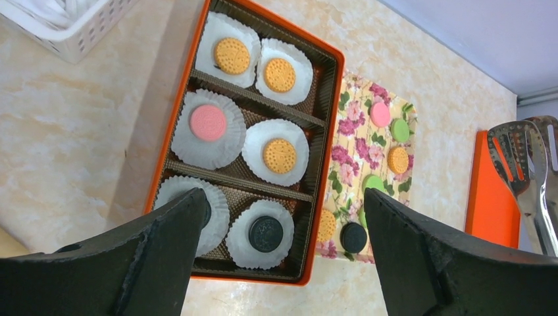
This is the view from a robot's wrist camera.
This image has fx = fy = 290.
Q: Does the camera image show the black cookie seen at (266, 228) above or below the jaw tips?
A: below
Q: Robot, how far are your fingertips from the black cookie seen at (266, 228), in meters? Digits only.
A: 0.230
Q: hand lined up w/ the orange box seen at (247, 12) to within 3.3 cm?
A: no
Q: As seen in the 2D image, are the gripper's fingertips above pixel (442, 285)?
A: yes
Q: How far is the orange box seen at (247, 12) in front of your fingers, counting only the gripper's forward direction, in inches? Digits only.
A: 11.2
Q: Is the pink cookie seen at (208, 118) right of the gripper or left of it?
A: left
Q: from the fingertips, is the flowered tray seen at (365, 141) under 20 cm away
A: no
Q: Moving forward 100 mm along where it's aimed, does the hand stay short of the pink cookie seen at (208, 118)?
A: yes
